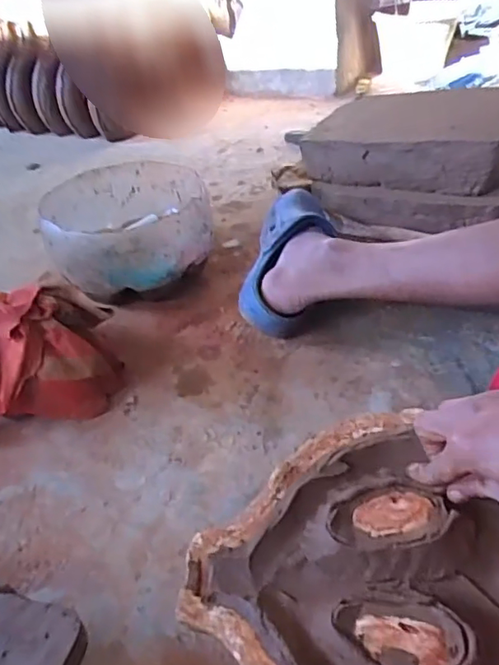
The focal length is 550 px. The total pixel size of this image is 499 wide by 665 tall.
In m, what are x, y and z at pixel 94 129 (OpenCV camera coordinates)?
(-0.373, -0.488, 1.334)

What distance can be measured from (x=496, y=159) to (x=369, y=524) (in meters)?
0.551

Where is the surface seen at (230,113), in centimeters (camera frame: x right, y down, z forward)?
(-5.0, -56.3, 142.9)

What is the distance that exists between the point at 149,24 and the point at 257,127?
54.1cm

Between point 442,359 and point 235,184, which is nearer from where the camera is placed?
point 442,359

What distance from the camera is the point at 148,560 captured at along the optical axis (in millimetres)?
479

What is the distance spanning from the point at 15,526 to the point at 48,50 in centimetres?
118.3

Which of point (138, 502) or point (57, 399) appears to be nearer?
point (138, 502)

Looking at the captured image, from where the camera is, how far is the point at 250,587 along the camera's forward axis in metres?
0.407

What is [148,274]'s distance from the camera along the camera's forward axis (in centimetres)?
73.3

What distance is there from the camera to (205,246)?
782 millimetres

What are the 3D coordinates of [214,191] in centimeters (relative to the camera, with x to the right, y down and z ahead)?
(-6.7, -27.1, 106.3)

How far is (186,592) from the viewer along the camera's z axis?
1.343ft

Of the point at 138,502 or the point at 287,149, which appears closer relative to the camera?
the point at 138,502

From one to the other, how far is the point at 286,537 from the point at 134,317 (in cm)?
42.1

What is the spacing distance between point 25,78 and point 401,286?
1.162 meters

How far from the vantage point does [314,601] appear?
15.61 inches

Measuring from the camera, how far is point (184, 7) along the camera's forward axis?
1492mm

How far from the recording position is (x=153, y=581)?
1.520 ft

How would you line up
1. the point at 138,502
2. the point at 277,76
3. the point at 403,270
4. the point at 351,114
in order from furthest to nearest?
the point at 277,76, the point at 351,114, the point at 403,270, the point at 138,502

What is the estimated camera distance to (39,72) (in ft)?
4.347

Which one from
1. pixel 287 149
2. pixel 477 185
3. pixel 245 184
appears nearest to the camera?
pixel 477 185

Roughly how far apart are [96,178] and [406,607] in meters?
0.733
